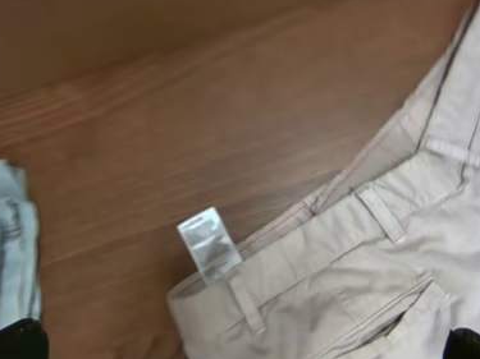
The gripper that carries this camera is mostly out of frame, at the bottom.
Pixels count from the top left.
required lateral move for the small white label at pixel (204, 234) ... left
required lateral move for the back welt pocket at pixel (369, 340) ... right
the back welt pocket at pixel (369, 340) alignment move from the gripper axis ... 3.9 inches right, 7.3 inches down
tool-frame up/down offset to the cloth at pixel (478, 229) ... 4.3 inches down
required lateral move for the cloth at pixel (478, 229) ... right
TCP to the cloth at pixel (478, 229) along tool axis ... 9.3 inches
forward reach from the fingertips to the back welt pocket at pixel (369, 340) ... 7.2 inches
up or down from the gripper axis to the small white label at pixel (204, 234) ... down
